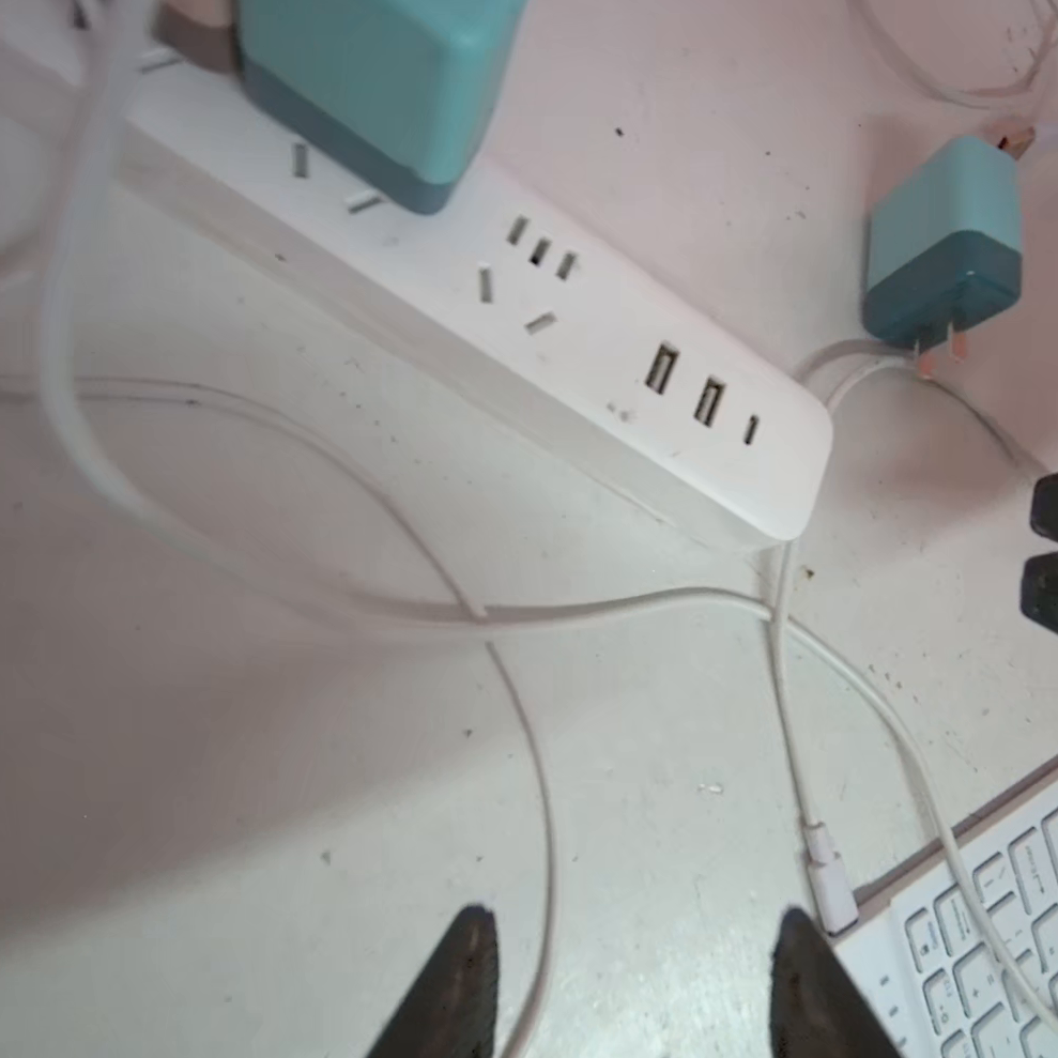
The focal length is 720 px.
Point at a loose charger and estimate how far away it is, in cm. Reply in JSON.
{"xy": [945, 245], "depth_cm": 20.5}
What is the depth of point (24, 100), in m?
0.139
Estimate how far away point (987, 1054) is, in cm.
20.3
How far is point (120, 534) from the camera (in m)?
0.140
